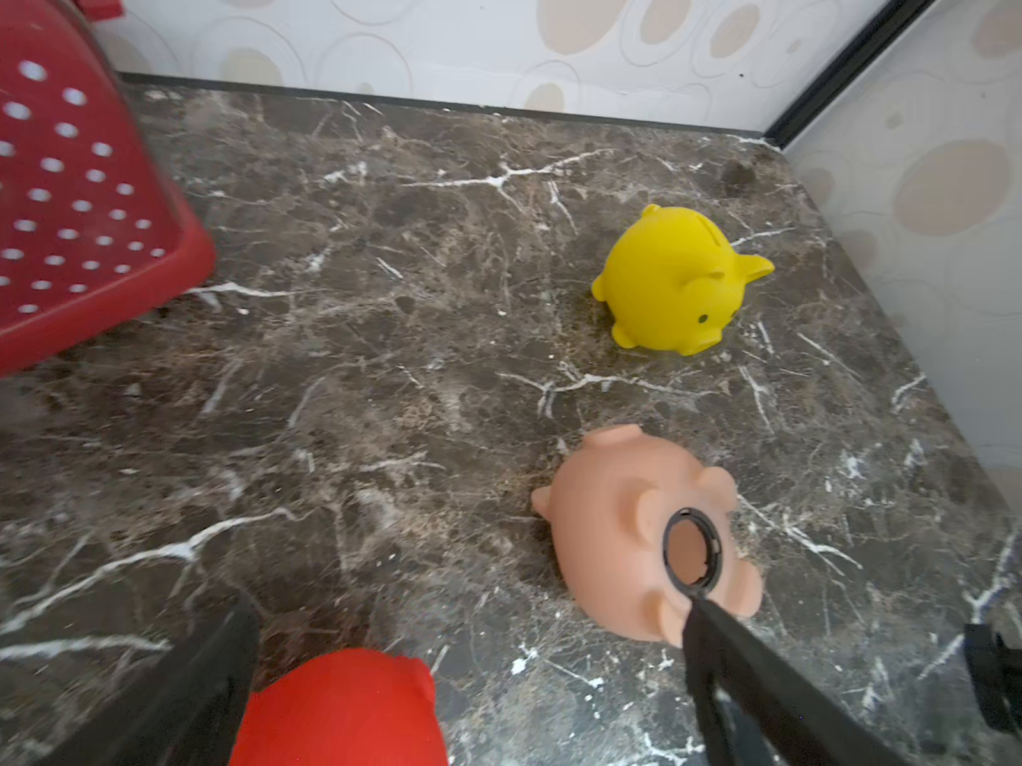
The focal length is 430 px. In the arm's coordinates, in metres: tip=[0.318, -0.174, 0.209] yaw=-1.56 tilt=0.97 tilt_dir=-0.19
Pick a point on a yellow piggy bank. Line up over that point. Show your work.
Yellow piggy bank: at (671, 285)
Going straight down, the gripper lands at: (378, 619)
Gap right in the image ≈ 0.197 m
Gap up in the image ≈ 0.218 m
Image right, in the arm's axes = (cos(yaw), sin(yaw)) = (cos(-1.56), sin(-1.56)) = (0.011, -1.000)
Image up, in the arm's axes = (-sin(yaw), cos(yaw)) = (1.000, 0.011)
Move = gap right × image right + gap up × image up = 0.197 × (0.011, -1.000) + 0.218 × (1.000, 0.011) = (0.220, -0.195) m
New position = tip + move = (0.318, -0.174) + (0.220, -0.195) = (0.538, -0.369) m
Length of the move = √(0.220² + (-0.195)²) = 0.294 m
Lined up before moving (within 0.02 m)? 0.294 ≥ 0.02, so no
